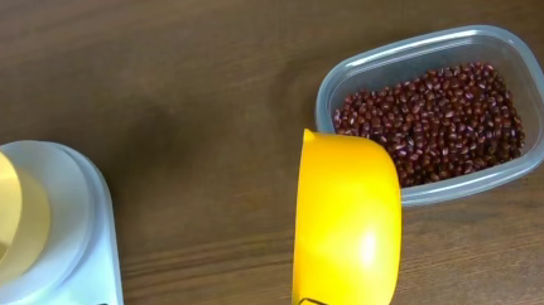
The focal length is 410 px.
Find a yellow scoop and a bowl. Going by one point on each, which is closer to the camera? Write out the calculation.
Yellow scoop: at (348, 189), depth ~ 10.1 cm
Bowl: at (394, 63), depth ~ 31.3 cm
Compare the depths: 10.1 < 31.3
Closer to the camera: yellow scoop
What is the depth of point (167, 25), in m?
0.425
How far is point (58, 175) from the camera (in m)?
0.347
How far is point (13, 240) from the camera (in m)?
0.283
